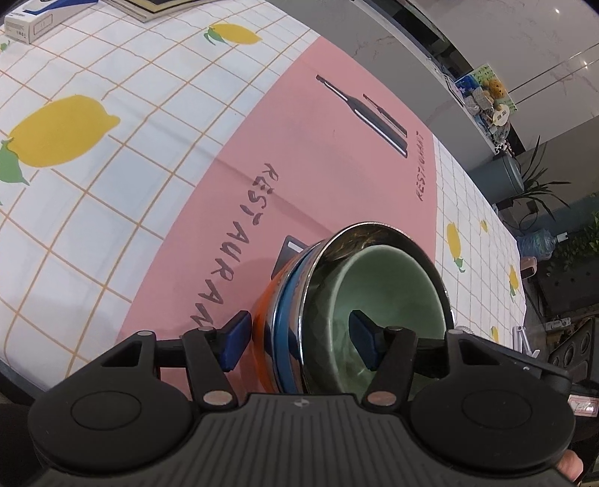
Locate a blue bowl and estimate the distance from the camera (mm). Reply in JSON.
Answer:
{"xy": [288, 300], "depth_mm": 116}

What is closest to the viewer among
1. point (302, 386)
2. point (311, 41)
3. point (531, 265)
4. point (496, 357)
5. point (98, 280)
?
point (496, 357)

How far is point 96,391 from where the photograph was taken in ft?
0.167

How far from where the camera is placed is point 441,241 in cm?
37.3

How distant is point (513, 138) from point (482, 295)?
1.718 meters

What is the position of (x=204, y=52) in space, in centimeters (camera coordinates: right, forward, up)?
(-10.4, 23.7, 21.7)

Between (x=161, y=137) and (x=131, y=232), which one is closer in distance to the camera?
(x=131, y=232)

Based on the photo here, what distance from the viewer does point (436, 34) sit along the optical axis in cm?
109.8

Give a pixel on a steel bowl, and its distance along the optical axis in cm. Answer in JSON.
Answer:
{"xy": [374, 230], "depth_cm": 14.8}

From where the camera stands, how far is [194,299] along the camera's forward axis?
0.576 ft

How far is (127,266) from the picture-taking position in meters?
0.156

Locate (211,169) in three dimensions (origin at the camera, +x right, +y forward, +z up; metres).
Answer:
(-0.070, 0.208, 0.064)

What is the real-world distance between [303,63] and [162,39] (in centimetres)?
18.9

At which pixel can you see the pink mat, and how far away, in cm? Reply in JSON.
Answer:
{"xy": [318, 157], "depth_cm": 27.7}

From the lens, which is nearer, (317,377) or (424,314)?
(317,377)

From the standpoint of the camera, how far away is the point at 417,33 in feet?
3.740

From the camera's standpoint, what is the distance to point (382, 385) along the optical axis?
0.214ft

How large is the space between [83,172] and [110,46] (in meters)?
0.159

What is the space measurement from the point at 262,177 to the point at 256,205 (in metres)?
0.028

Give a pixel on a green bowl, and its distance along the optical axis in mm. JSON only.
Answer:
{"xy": [393, 285], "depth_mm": 168}

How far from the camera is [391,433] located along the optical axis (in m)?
0.047

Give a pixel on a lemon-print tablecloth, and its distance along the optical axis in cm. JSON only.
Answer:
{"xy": [94, 150], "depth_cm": 15.7}
